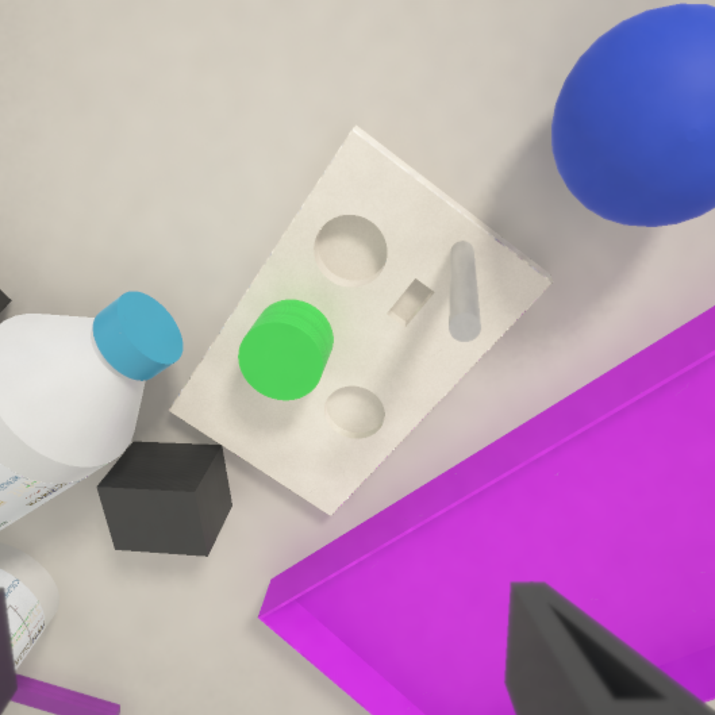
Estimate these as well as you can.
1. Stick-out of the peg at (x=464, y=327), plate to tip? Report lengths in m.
0.067 m
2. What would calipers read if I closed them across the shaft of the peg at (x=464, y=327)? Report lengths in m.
0.008 m
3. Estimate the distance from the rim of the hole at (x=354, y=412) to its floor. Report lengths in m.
0.005 m
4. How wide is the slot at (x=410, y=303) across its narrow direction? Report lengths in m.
0.009 m
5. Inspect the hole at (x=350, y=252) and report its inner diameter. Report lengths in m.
0.027 m
